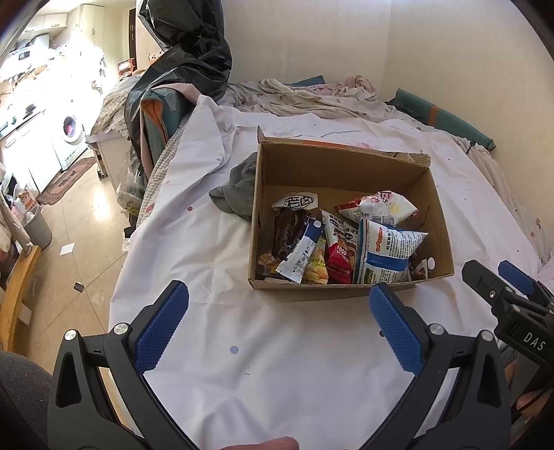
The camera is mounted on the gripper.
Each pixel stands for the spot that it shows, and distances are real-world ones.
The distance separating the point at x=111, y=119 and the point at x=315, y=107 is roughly 33.5 inches.
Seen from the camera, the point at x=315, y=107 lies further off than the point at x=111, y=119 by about 12.3 inches.
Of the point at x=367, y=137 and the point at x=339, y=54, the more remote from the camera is the point at x=339, y=54.
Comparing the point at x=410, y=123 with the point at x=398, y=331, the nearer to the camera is the point at x=398, y=331.
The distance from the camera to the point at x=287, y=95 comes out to 37.8 inches.
